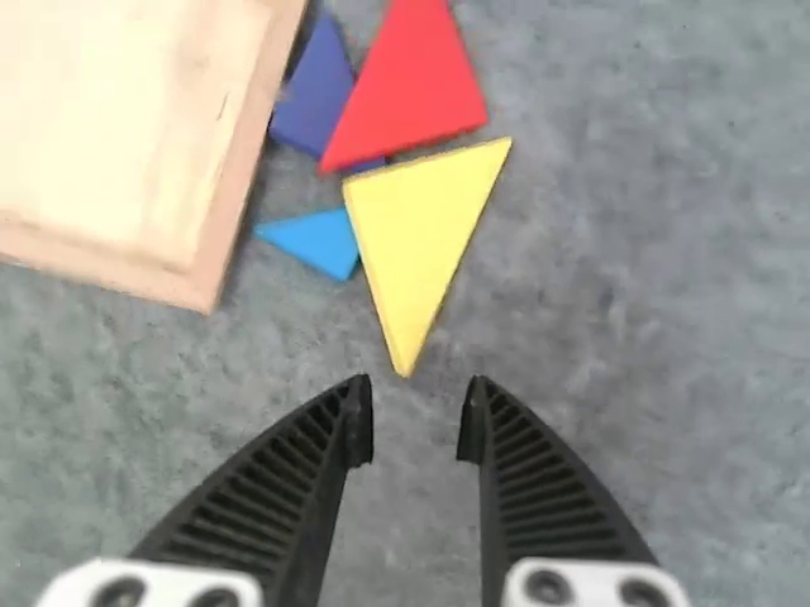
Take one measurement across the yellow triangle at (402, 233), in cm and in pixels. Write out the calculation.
Real size ~ 4.4 cm
Edges: (347, 209), (461, 259)
Size in pixels = sqrt((461 - 347)**2 + (259 - 209)**2) = 124 px
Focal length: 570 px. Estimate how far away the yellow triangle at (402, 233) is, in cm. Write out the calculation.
Distance from the camera = focal length * real size / size in pixels = 570 * 4.4 / 124 = 20.2 cm
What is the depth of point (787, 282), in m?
0.25
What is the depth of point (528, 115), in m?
0.22
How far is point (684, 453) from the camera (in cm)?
23.1
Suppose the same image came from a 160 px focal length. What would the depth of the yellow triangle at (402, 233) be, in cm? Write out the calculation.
Distance from the camera = focal length * real size / size in pixels = 160 * 4.4 / 124 = 5.7 cm
